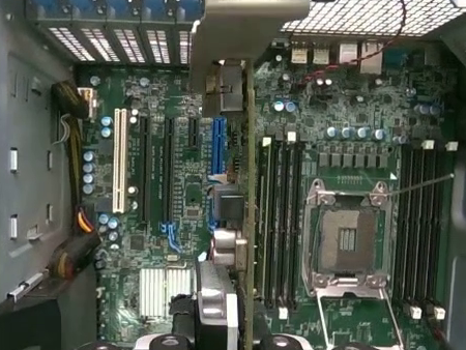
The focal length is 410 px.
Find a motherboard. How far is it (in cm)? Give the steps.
Position in the image: (346, 130)
Edges: (83, 197), (447, 209)
Size in pixels = sqrt((447 - 83)^2 + (209 - 197)^2) = 364 px
Actual size: about 31.7 cm
Depth = focal length * actual size / size in pixels = 410 * 31.7 / 364 = 35.7 cm
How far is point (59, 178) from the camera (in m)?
0.317
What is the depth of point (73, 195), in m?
0.344
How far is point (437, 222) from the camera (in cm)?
35.3
